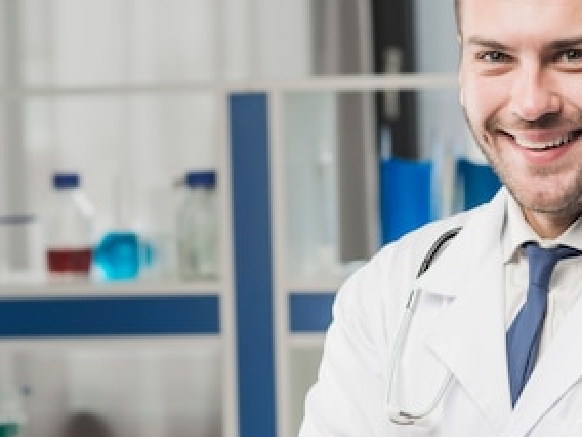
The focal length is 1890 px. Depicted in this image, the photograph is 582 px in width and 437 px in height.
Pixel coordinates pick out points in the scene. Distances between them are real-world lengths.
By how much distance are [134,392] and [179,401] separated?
121 millimetres

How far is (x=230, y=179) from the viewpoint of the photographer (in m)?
2.87

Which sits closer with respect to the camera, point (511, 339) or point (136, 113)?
point (511, 339)

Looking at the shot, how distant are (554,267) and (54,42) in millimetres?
3541

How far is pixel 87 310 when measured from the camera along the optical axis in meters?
3.02

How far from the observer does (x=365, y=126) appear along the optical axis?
4758 mm

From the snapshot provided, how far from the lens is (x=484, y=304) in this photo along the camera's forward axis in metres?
1.61

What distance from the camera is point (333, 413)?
1703 millimetres

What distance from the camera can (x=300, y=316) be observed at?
2870 millimetres

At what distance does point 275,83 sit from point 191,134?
6.79 ft

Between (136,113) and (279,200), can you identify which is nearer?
(279,200)

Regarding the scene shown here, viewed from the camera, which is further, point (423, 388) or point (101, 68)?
point (101, 68)

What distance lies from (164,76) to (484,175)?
86.9 inches

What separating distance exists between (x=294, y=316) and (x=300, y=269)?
5.0 inches

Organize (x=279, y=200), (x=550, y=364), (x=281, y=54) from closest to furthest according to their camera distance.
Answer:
1. (x=550, y=364)
2. (x=279, y=200)
3. (x=281, y=54)

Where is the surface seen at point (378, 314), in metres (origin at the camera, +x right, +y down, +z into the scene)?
(0.08, 0.09, 1.72)

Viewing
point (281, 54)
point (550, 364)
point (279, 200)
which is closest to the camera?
point (550, 364)

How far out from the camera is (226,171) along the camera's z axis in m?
2.87

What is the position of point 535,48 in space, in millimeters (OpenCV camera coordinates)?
(196, -136, 1515)

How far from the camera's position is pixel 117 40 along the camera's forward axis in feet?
16.4

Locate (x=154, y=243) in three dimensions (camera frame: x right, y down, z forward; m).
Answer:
(-0.23, 0.04, 3.15)

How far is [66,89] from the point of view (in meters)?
2.96

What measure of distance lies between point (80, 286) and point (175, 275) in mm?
154
